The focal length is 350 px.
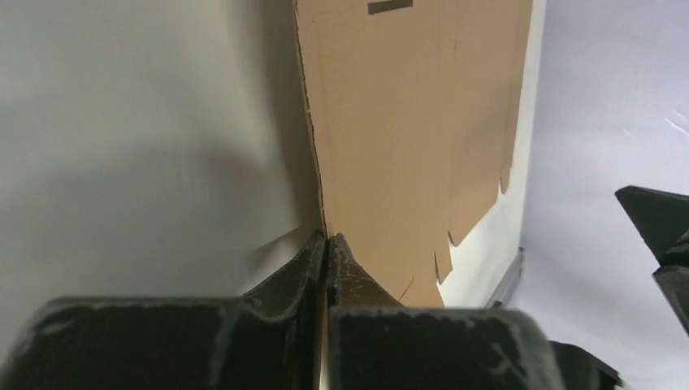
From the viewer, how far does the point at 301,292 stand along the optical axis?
0.272 ft

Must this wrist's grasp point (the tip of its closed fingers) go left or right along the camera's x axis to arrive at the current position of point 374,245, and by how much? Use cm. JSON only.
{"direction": "right", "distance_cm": 2.5}

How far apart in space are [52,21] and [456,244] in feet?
1.04

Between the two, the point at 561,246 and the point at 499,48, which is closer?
the point at 499,48

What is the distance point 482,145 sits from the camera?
0.34 metres

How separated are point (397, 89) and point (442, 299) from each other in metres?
0.21

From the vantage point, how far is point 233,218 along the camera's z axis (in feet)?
0.42

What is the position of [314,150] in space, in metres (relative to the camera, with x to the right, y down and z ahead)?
(-0.013, -0.020, 0.155)

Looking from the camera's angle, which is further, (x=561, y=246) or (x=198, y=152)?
(x=561, y=246)

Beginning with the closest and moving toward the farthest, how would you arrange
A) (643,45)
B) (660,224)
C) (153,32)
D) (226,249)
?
(153,32)
(226,249)
(660,224)
(643,45)

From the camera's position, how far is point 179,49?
4.09 inches

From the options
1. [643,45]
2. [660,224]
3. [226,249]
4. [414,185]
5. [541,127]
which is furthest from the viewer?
[541,127]

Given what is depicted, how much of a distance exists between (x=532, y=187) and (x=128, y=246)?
715mm

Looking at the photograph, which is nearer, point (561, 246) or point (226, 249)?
point (226, 249)

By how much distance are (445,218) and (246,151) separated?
0.21 m

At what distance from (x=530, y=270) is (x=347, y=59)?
0.71m

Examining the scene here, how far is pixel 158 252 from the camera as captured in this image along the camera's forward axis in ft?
0.35

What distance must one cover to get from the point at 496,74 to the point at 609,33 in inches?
14.93

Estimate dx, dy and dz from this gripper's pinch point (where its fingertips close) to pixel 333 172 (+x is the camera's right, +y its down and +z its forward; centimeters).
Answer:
(0.1, -2.9, 1.8)

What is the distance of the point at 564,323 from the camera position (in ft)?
2.31

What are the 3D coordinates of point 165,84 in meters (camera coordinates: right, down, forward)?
(-0.052, -0.033, 0.102)

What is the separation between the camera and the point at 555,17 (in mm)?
582

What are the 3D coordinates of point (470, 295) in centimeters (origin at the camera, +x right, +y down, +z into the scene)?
(15.2, 11.8, 42.0)

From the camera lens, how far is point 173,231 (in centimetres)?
11.1

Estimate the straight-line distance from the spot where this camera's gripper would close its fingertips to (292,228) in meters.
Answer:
0.02

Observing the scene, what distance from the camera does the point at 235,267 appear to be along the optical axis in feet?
0.44

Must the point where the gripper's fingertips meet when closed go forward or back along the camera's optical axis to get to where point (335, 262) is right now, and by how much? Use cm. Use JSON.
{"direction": "back", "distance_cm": 4.2}
